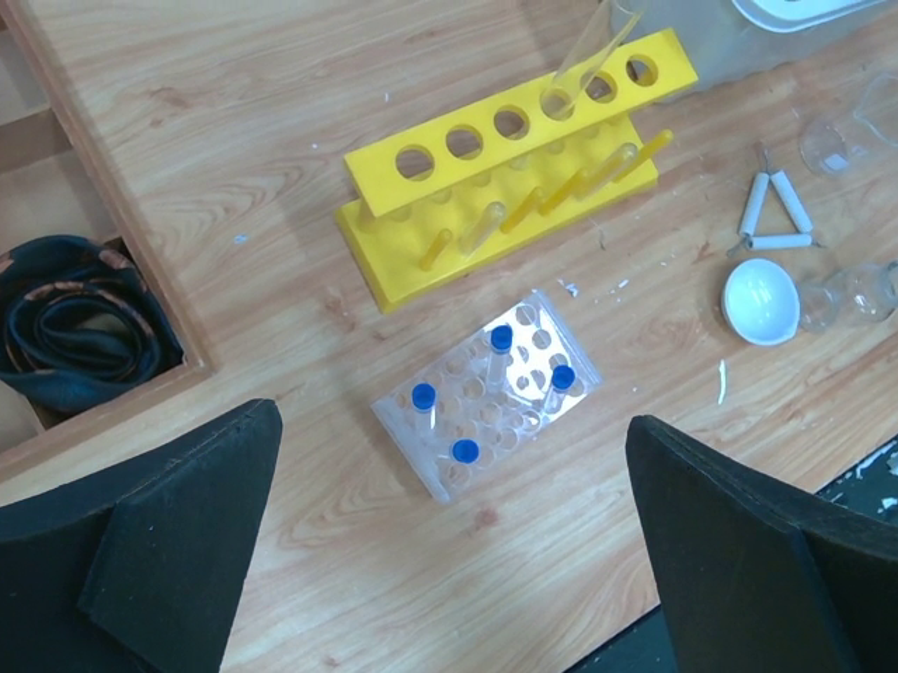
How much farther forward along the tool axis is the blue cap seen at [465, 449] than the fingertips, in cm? 8.4
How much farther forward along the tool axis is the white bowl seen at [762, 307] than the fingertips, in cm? 23.5
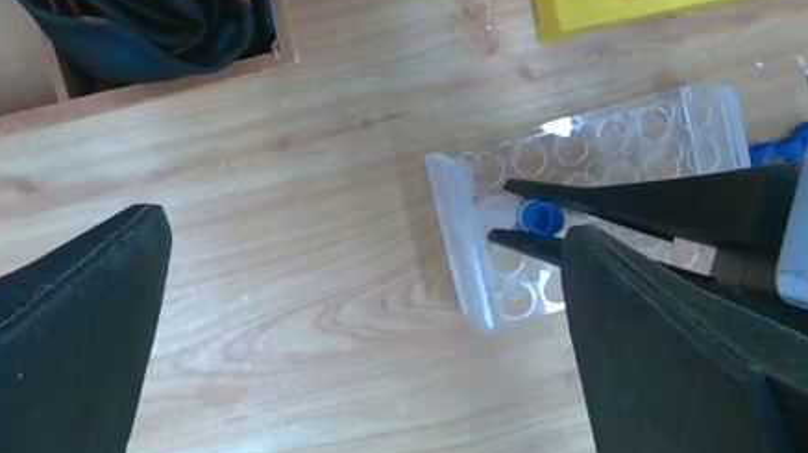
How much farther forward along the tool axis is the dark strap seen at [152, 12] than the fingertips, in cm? 14.2
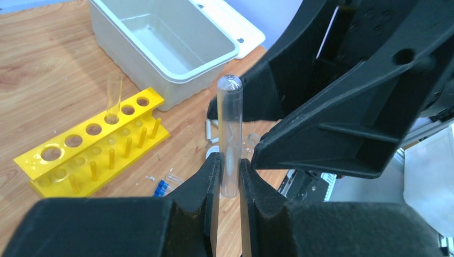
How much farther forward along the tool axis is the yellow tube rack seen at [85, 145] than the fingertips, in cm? 11.3
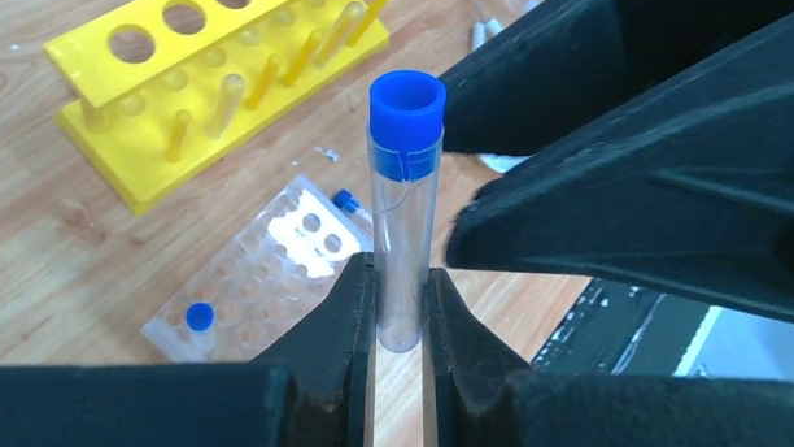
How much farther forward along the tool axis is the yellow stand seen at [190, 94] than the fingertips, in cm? 20.4
